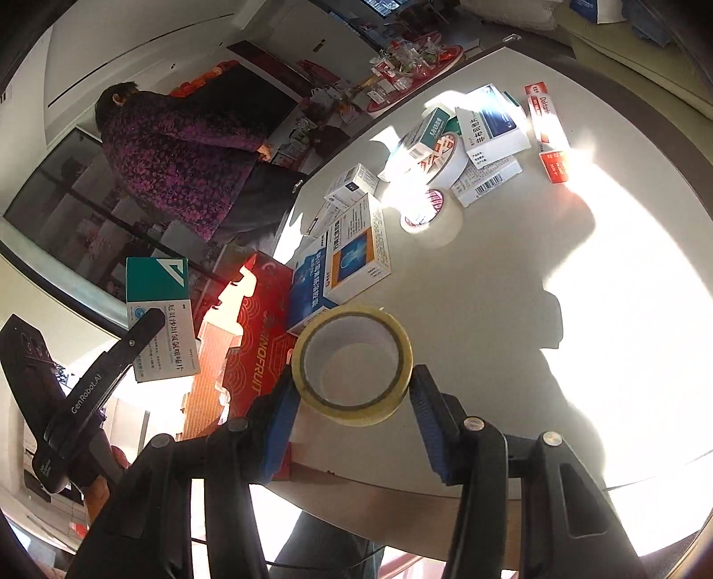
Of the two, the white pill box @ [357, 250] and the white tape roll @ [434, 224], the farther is the white pill box.
